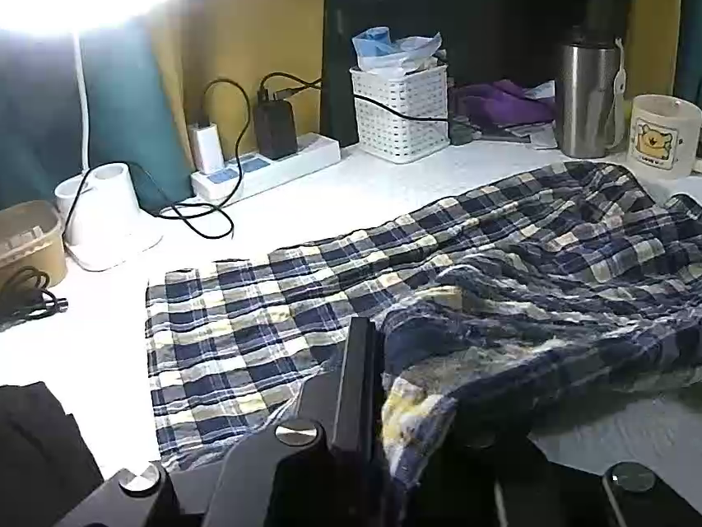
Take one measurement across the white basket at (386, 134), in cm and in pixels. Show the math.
Real span ≈ 11.9 cm
Edge pixels: (356, 116), (447, 112)
Span in the image = √((447 - 356)² + (116 - 112)²) = 91 px
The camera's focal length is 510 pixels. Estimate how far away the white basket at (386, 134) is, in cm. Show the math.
Distance = focal length × real span / span in the image = 510 × 11.9 / 91 = 66.7 cm
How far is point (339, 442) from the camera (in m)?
0.082
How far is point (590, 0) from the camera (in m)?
0.878
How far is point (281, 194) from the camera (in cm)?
58.8
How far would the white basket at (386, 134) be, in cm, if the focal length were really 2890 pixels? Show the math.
Distance = focal length × real span / span in the image = 2890 × 11.9 / 91 = 377.9 cm
